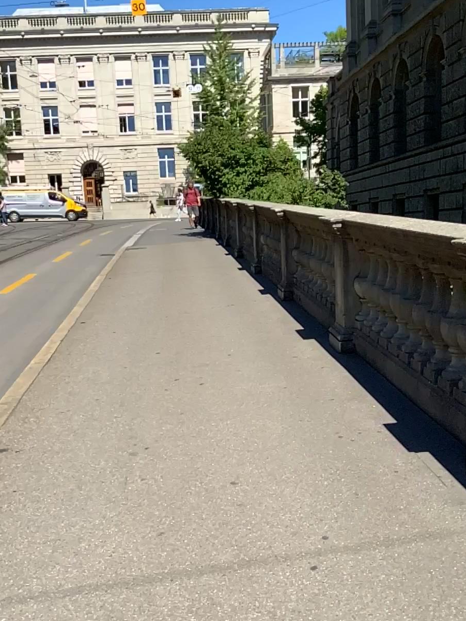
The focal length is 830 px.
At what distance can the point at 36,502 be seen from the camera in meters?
3.72

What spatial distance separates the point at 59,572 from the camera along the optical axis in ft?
9.94

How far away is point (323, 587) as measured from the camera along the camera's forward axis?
277cm

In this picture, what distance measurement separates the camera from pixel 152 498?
12.1 feet

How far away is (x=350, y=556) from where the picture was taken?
2.99m

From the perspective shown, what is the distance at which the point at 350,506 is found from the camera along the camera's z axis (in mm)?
3450

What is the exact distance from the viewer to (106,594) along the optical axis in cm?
283

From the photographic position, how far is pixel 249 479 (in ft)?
12.6
